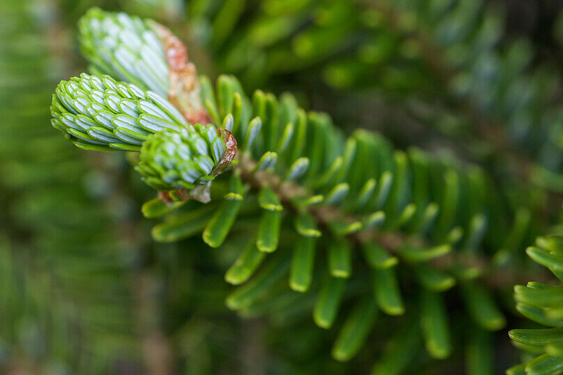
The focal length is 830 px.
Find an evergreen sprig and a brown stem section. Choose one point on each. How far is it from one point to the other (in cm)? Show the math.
Evergreen sprig: pixel (329, 216), depth ≈ 16.2 cm
Brown stem section: pixel (371, 235), depth ≈ 16.8 cm
Difference in the image plane ≈ 1.0 cm
Depth difference = 16.8 - 16.2 = 0.6 cm
Total distance = sqrt(difference in the image plane^2 + depth difference^2) = sqrt(1.0^2 + 0.6^2) = 1.2 cm
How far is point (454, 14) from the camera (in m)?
0.208
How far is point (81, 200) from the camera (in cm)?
21.0
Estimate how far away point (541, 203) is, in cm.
18.7
